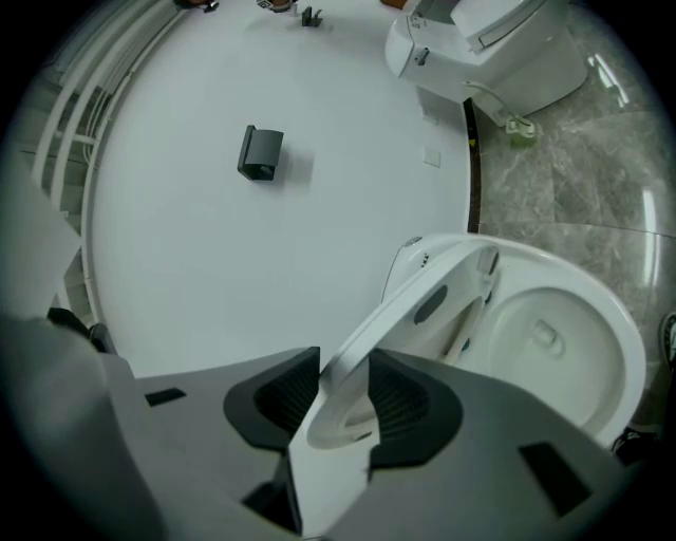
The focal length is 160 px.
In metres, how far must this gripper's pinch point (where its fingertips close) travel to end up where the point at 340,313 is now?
0.577

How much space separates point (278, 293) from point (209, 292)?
0.308 metres

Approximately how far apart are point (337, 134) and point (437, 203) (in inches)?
20.65

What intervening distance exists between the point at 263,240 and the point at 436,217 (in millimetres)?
748

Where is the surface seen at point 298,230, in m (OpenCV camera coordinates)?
(-0.157, -0.150, 0.579)

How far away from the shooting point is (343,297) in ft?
2.156

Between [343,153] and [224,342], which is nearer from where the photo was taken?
[343,153]

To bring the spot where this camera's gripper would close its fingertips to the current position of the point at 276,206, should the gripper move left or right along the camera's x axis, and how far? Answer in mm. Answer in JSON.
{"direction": "left", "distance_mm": 231}

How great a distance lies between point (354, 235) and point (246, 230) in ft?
1.360

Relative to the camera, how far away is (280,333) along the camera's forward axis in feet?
2.126

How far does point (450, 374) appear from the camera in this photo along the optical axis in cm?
6.1

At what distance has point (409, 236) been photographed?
64.9cm

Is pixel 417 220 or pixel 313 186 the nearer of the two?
pixel 313 186

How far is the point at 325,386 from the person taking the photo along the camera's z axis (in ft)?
0.344

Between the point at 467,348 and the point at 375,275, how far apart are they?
423mm

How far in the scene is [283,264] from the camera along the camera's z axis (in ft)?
1.953

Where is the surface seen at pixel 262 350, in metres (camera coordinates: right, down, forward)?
(-0.357, 0.364, 0.651)

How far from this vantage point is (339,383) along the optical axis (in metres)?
0.102

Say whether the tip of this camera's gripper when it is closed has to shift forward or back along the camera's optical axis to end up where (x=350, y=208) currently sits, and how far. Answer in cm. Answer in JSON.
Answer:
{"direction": "forward", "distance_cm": 48.4}

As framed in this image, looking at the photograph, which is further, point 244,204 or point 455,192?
point 455,192

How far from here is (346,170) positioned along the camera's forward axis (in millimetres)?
558

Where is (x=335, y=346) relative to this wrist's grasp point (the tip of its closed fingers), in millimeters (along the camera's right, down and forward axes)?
(-16, 293, 594)

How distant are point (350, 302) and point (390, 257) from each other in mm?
255

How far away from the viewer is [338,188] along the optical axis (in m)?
0.569

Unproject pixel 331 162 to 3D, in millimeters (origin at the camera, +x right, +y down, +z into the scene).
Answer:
(-35, -415, 543)
